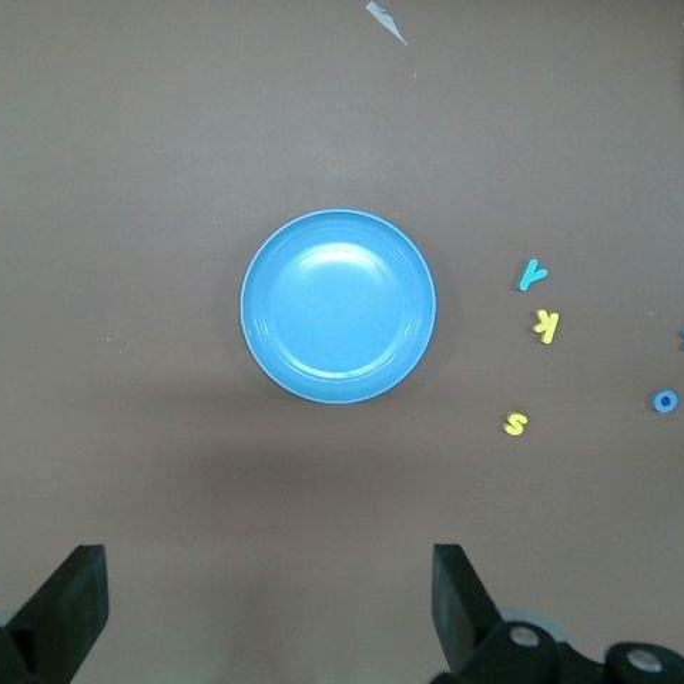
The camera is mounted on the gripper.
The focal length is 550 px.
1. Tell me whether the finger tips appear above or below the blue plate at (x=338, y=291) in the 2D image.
below
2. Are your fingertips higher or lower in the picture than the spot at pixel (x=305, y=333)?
lower
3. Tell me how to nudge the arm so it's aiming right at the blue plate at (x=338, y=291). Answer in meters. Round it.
0.04 m right, 0.08 m up
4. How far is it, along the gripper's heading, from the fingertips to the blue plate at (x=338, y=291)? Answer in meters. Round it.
approx. 0.42 m
